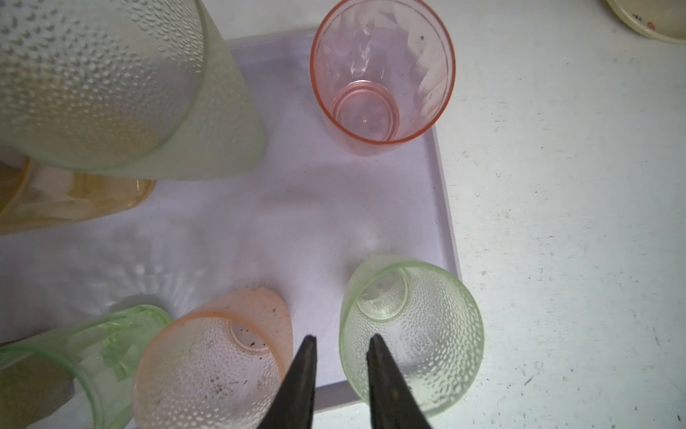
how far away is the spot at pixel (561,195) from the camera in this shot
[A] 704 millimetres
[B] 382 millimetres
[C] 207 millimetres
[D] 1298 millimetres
C

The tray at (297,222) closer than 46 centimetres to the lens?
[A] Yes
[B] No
A

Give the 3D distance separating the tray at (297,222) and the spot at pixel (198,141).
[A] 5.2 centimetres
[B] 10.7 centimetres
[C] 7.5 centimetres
B

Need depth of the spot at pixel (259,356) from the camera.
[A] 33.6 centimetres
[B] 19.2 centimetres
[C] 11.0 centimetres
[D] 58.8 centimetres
B

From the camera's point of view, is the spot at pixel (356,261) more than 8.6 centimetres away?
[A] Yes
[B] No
A

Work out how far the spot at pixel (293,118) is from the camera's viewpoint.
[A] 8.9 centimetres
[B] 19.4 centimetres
B

